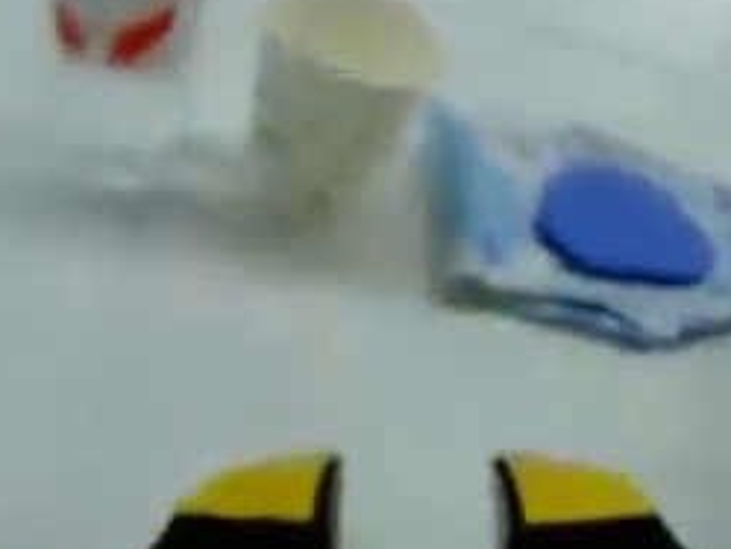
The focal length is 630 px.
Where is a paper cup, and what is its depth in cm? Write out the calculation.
Location: (347, 54)
Endpoints: (256, 98), (421, 98)
Apparent span = 421 - 256 = 165 px
Real span ≈ 5.7 cm
Distance = focal length · real span / apparent span = 630 · 5.7 / 165 = 21.8 cm
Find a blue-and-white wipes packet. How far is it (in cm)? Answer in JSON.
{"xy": [485, 171], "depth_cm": 28.6}
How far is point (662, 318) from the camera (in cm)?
26.3
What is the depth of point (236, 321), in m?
0.204
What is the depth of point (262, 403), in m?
0.187
